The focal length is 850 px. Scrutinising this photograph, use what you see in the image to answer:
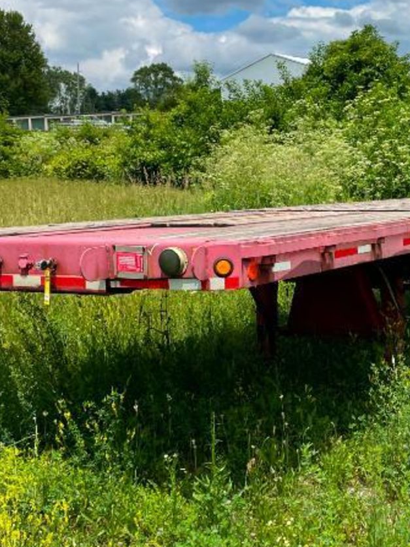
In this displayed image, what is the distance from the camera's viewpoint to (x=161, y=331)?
6083 mm

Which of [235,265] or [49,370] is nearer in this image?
[235,265]

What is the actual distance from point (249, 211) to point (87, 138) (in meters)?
21.9

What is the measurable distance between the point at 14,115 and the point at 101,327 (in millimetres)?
71490

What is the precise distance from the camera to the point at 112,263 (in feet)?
11.5

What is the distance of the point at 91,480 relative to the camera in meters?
3.91

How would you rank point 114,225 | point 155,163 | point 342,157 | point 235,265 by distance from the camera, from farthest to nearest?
point 155,163 → point 342,157 → point 114,225 → point 235,265

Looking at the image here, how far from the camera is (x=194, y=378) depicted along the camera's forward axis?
5409mm

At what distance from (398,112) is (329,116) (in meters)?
4.04

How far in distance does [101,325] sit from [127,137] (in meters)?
17.2

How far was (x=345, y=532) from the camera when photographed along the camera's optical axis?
3.54 meters

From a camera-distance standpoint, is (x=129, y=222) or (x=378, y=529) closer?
(x=378, y=529)

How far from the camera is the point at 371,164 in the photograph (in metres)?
12.8

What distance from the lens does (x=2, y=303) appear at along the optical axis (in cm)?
699

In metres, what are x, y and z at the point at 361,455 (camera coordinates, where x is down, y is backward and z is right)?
(0.92, -4.22, 0.79)

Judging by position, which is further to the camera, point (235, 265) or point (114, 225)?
point (114, 225)

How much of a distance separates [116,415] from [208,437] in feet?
1.66

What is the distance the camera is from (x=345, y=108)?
1912 cm

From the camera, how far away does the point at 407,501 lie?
3.73 m

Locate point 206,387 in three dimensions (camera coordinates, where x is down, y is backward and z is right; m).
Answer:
(0.70, -5.25, 0.02)

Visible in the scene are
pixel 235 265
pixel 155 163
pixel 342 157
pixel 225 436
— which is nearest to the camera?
pixel 235 265

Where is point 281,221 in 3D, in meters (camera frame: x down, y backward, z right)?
(-0.31, -5.00, 0.45)

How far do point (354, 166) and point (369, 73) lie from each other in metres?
13.3
